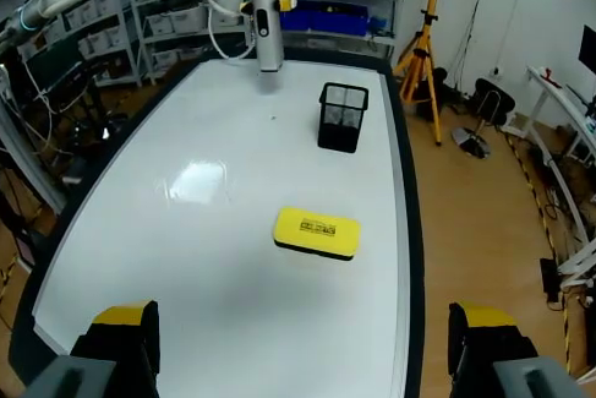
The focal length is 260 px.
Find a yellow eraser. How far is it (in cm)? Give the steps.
Location: (301, 230)
Opposite edges: (276, 225), (357, 242)
Apparent size = √((357 - 276)² + (242 - 225)²) = 83 px
Real size ≈ 10.8 cm
Distance from the camera = focal length · real size / apparent size = 260 · 10.8 / 83 = 33.8 cm
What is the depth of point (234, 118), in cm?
52.6
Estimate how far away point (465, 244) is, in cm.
121.7
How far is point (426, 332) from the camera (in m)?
0.946
